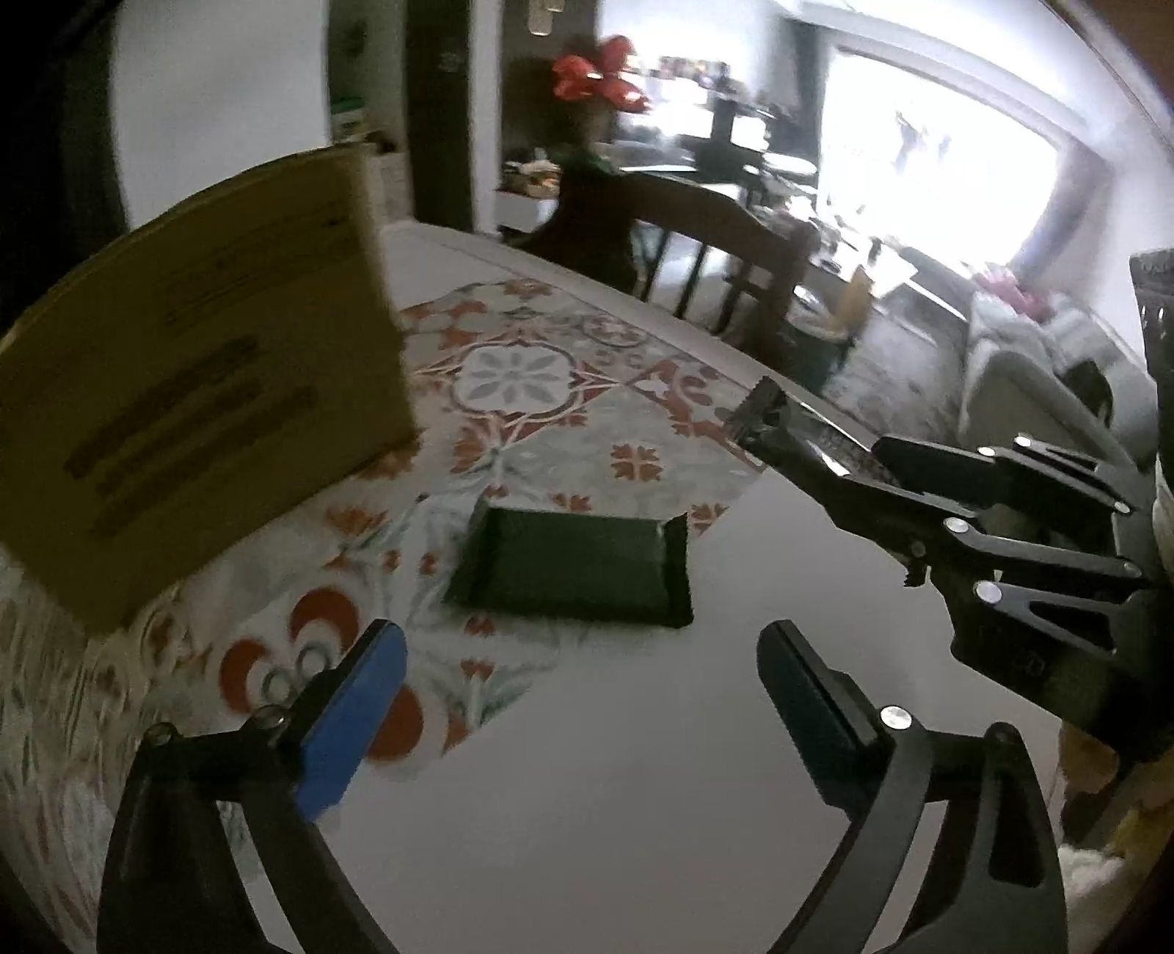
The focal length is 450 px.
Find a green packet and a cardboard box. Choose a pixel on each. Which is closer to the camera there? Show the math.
Green packet: at (523, 561), depth ≈ 17.7 cm
Cardboard box: at (213, 369), depth ≈ 12.0 cm
Depths: 12.0 < 17.7
Closer: cardboard box
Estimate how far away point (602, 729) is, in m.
0.140
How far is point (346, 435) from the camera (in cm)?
18.8
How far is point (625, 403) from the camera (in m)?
0.251
